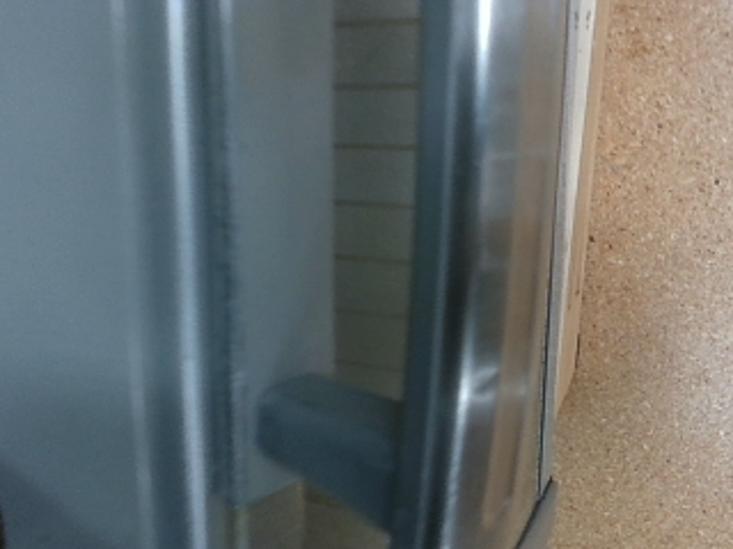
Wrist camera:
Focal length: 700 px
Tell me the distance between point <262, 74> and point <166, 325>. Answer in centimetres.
around 4.4 centimetres
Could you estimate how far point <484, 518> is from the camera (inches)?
around 3.7 inches
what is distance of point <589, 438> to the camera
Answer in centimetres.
around 34.5 centimetres
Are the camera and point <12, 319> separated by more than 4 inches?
yes
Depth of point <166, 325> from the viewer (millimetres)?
around 116 millimetres
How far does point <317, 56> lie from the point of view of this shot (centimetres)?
around 12.0 centimetres
